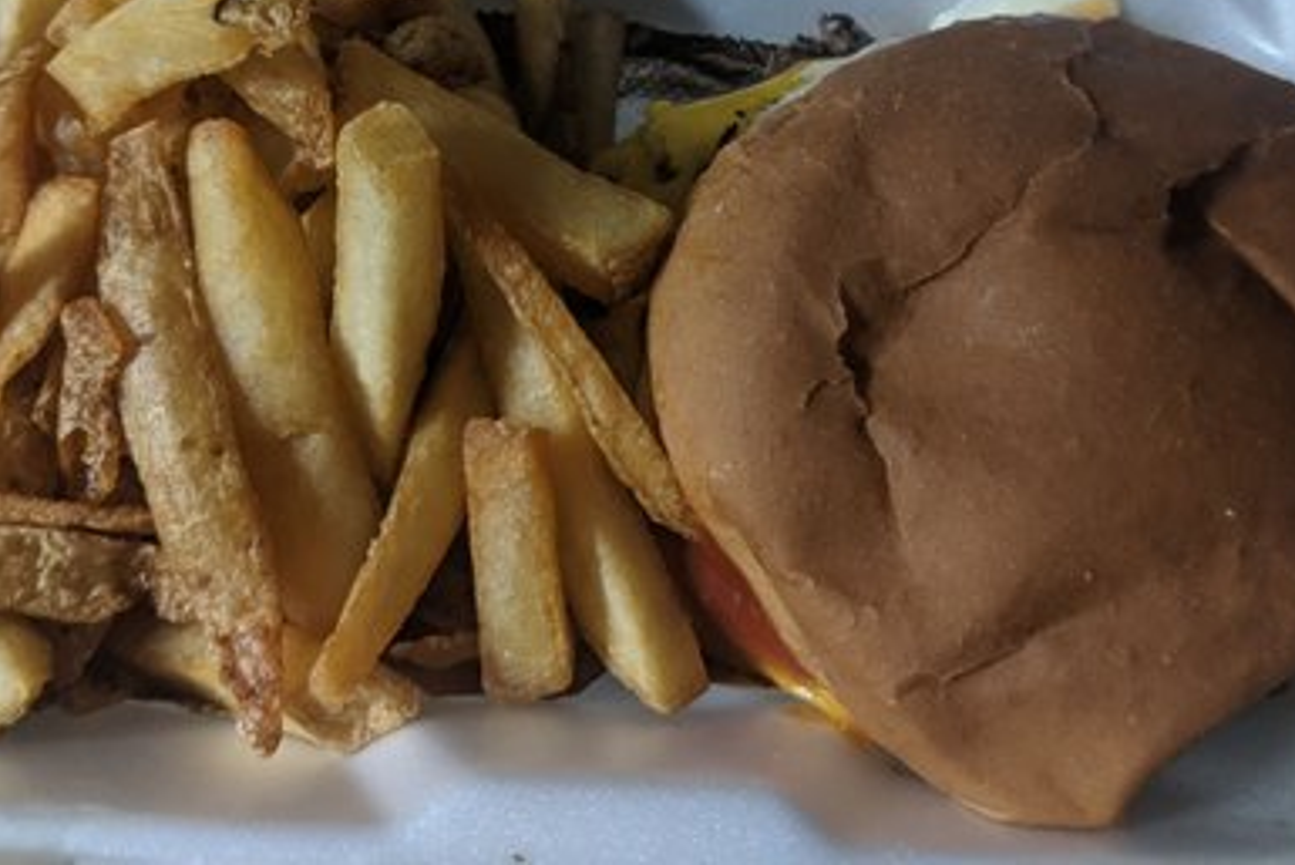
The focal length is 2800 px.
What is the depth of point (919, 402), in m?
0.379
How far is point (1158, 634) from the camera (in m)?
0.365
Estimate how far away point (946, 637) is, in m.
0.369
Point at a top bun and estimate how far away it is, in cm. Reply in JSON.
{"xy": [1061, 398], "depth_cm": 37.2}
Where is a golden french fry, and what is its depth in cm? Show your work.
Location: (186, 422)
Edges: (126, 132), (267, 752)
Span in the image = √((267 − 126)² + (752 − 132)²) = 636 px
Physical span ≈ 8.3 cm
Distance = focal length × physical span ÷ span in the image = 2800 × 8.3 ÷ 636 = 36.5 cm
